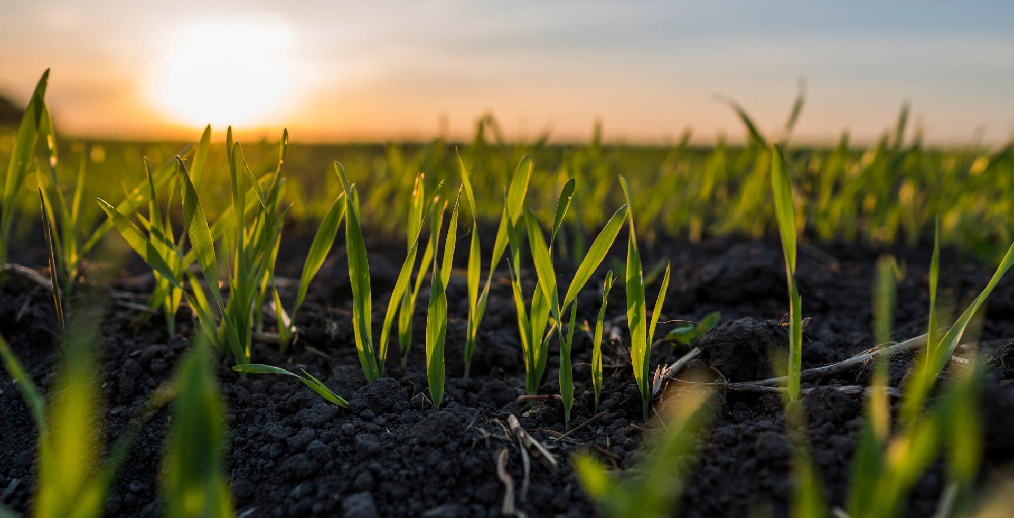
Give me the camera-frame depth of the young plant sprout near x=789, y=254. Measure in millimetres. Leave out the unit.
322
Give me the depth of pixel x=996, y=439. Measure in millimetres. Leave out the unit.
275
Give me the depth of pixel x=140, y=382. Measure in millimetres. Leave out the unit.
451
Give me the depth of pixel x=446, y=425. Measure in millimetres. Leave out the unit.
360
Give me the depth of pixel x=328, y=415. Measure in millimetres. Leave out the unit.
395
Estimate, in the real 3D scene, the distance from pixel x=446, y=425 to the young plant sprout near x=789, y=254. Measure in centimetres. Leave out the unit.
17.0
